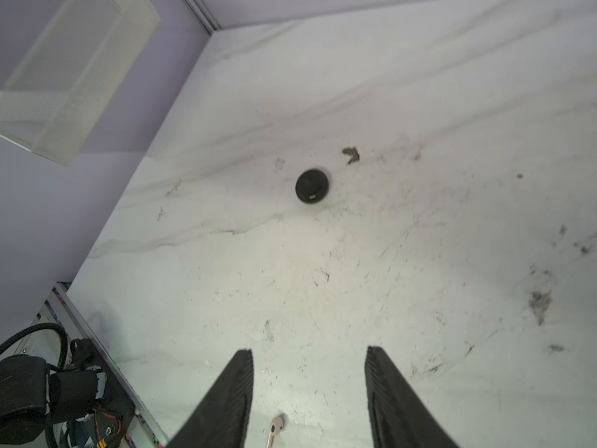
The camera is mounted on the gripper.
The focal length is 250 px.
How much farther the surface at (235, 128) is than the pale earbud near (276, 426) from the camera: 0.220 m.
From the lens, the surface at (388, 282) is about 0.285 m away.
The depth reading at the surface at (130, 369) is 0.421 m.
